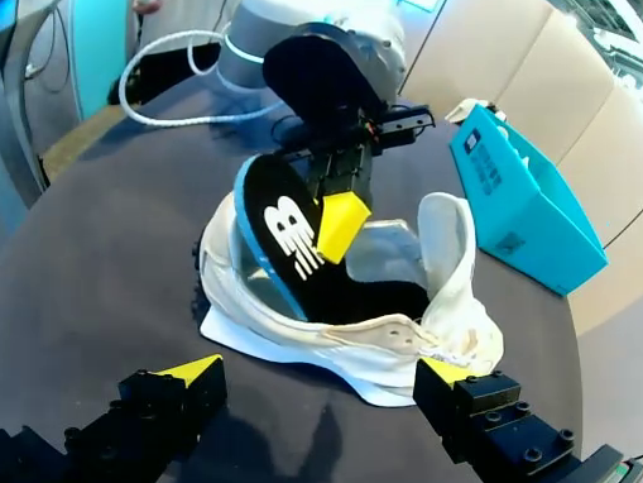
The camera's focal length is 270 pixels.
* **camera-to-surface at (x=422, y=482) distance:** 6 inches
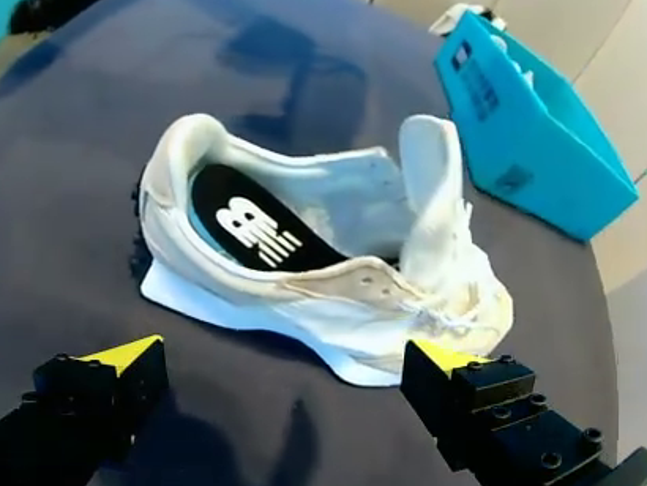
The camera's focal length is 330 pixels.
* **camera-to-surface at (x=477, y=201) distance:** 15 inches
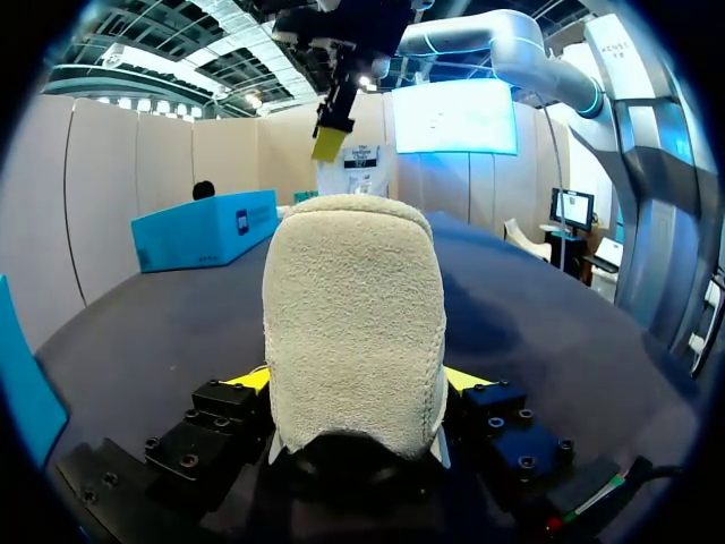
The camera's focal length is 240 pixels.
* **camera-to-surface at (x=472, y=121) distance:** 55 inches
